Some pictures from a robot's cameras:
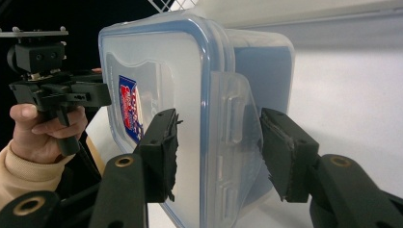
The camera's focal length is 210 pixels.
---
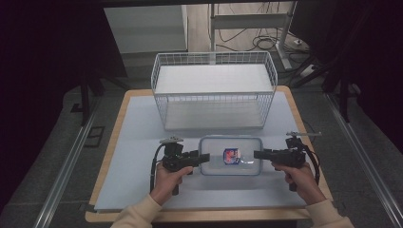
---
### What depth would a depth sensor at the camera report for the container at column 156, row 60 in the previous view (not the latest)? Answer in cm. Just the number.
14.8

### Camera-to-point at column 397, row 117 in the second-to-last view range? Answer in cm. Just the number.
14.1

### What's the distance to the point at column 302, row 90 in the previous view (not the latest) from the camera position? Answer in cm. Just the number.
19.7

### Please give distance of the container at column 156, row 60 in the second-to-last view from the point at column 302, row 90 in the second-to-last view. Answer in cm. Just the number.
13.8

